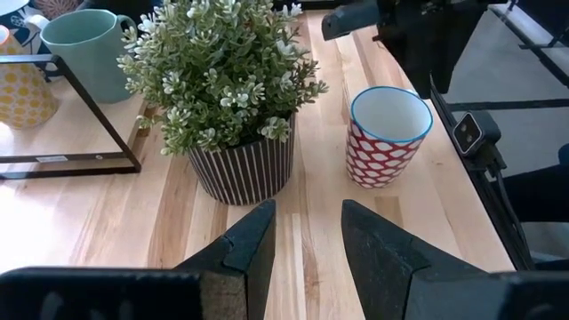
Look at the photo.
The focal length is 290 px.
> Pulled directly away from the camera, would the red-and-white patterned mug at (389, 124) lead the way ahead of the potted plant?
yes
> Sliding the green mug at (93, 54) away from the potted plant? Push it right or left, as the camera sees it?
left
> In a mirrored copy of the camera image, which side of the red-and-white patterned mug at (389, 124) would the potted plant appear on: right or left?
right
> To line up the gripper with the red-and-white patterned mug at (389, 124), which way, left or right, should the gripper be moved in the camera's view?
right
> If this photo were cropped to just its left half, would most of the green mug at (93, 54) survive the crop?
yes
